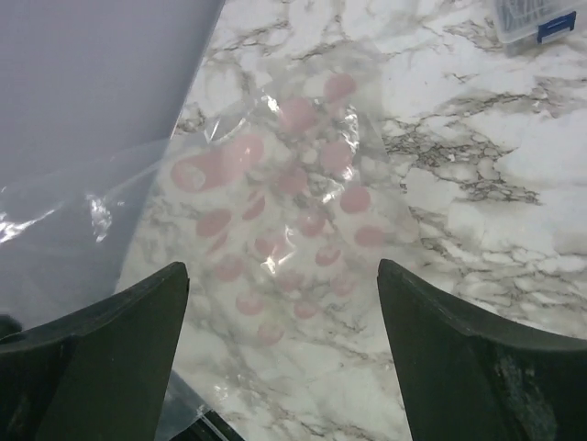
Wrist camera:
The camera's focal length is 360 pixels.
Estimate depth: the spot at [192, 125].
60.8 centimeters.
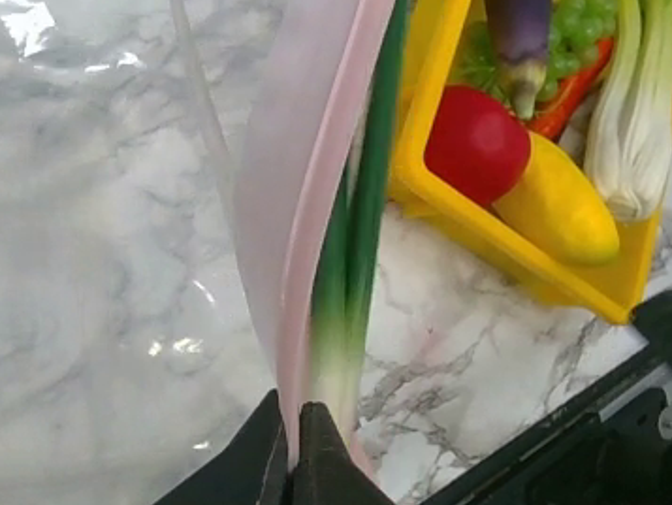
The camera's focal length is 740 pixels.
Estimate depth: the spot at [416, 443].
48.9 centimeters.
